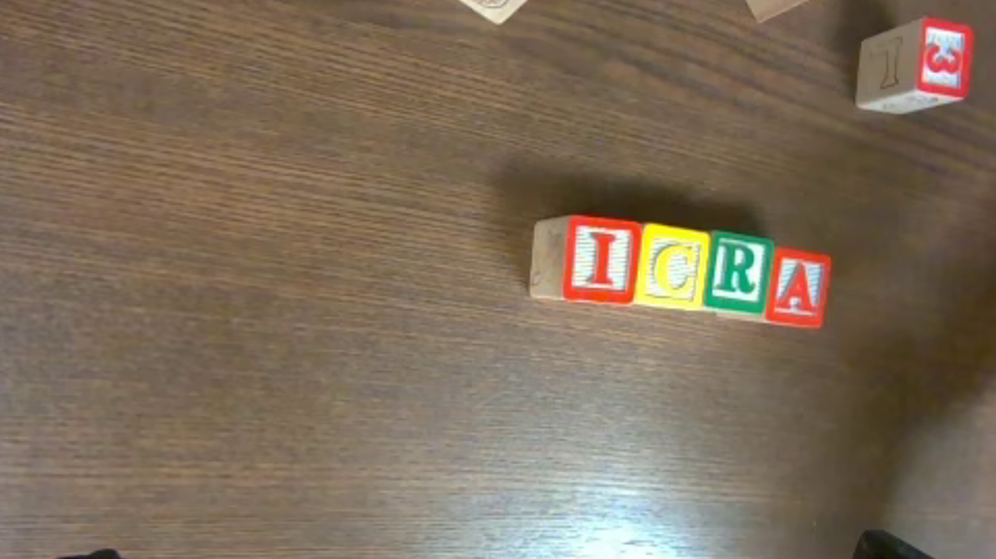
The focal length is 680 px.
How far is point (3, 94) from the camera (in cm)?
20.5
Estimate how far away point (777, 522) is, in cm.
32.1
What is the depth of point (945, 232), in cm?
33.6
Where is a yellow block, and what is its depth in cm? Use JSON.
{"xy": [671, 255], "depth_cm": 25.2}
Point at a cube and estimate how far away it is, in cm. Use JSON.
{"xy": [800, 270], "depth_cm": 27.1}
